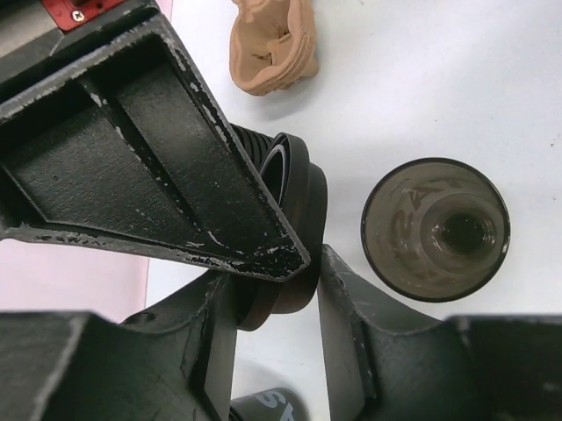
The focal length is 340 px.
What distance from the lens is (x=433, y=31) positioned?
1.017 ft

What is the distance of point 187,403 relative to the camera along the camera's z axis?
68 mm

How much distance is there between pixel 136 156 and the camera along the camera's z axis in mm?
90

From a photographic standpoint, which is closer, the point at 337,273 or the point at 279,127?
the point at 337,273

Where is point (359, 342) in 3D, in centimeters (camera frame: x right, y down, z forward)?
(1.4, 2.5, 6.5)

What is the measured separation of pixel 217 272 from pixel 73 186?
0.155 feet

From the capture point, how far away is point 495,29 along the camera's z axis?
0.277 metres

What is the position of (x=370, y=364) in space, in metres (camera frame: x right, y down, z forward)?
(0.015, 0.026, 0.058)

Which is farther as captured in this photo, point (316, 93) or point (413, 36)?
point (316, 93)

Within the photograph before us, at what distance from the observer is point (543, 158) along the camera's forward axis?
24.9 cm

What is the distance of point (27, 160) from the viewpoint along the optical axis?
0.277 feet

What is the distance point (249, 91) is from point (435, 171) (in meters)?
0.234

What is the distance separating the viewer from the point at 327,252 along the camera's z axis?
0.131 metres

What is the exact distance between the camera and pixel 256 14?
0.383 m

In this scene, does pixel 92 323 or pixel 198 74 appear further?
pixel 198 74

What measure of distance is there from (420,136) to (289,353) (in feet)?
0.877

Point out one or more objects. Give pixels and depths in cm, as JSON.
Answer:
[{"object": "open upright cup", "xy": [435, 230], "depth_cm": 29.0}]
